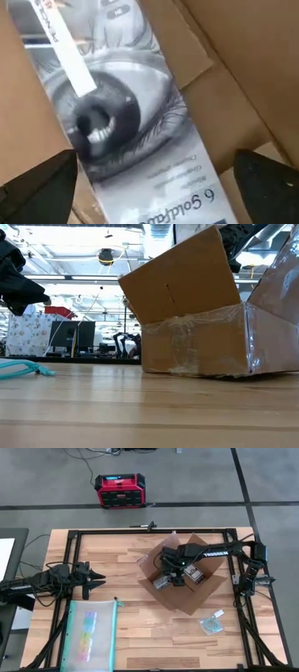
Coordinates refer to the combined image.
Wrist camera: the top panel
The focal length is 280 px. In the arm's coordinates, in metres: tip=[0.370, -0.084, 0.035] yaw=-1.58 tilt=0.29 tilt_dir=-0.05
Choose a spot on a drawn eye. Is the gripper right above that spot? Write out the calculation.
Drawn eye: at (134, 143)
Going straight down, the gripper lands at: (158, 157)
Offset right in the image ≈ -0.010 m
Offset up in the image ≈ 0.006 m
Image right, in the arm's axes = (cos(yaw), sin(yaw)) = (cos(-1.58), sin(-1.58)) = (-0.009, -1.000)
Image up, in the arm's axes = (-sin(yaw), cos(yaw)) = (1.000, -0.009)
Move = offset right · image right + offset up · image up = -0.010 · (-0.009, -1.000) + 0.006 · (1.000, -0.009) = (0.006, 0.010) m
New position = tip + move = (0.370, -0.084) + (0.006, 0.010) = (0.376, -0.074) m
Distance to move = √(0.006² + 0.010²) = 0.012 m
Lined up (within 0.02 m)? 0.012 < 0.02, so yes
